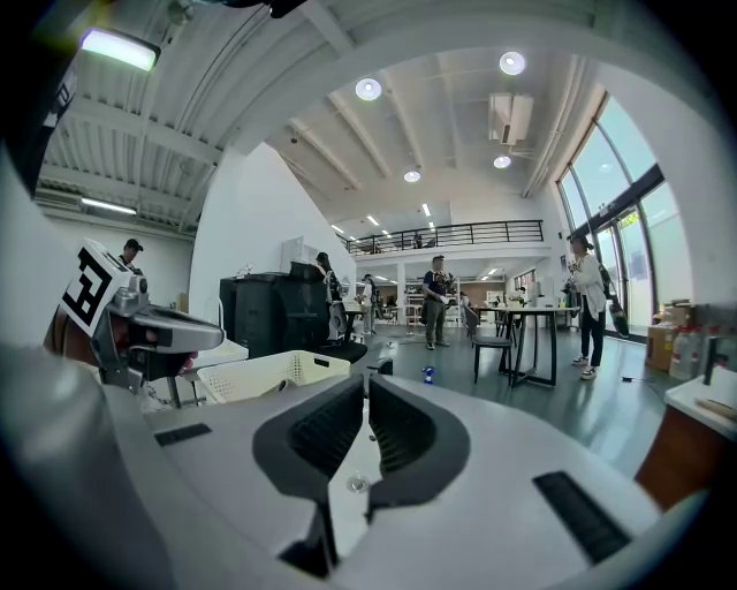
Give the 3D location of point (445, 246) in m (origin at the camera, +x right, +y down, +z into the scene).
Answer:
(2.487, -1.529, 5.386)

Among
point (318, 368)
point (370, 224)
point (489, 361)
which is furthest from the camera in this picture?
point (370, 224)

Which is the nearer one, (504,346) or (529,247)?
(504,346)

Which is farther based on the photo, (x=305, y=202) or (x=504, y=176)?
(x=504, y=176)

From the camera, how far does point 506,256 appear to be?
450.6 cm

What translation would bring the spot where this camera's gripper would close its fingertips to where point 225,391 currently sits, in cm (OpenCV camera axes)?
(-39.1, 21.9, 24.9)

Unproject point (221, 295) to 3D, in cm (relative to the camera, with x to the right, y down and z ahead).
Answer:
(-151.0, 3.5, 145.4)

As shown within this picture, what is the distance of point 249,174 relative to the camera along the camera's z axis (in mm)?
2078

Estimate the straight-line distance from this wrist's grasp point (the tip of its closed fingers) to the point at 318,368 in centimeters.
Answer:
52.0

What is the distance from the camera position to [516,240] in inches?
174.29

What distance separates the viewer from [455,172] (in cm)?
512.4

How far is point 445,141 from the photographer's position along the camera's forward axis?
416.3 cm

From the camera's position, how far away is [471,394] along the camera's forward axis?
1248mm

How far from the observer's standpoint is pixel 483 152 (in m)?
4.010

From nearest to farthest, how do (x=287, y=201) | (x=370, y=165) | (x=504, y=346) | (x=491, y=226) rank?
1. (x=504, y=346)
2. (x=287, y=201)
3. (x=491, y=226)
4. (x=370, y=165)

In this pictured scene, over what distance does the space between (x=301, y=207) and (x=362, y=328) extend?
10.278ft

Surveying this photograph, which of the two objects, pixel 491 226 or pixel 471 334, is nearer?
pixel 471 334

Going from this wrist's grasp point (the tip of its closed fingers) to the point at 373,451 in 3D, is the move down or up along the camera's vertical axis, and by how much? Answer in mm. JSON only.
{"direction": "down", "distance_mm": 357}

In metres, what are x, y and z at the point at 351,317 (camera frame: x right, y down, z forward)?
(-0.161, 0.224, 1.521)

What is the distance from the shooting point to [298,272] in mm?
1430

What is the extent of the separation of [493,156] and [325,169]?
5916 mm

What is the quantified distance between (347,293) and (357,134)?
16.434ft

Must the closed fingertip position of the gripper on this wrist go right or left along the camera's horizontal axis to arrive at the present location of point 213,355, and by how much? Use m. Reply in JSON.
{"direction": "left", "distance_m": 0.855}

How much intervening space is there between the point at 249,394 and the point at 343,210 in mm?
8020

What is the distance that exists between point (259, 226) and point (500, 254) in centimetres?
620.3

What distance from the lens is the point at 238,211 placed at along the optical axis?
6.640 feet

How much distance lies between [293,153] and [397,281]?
5.809 meters
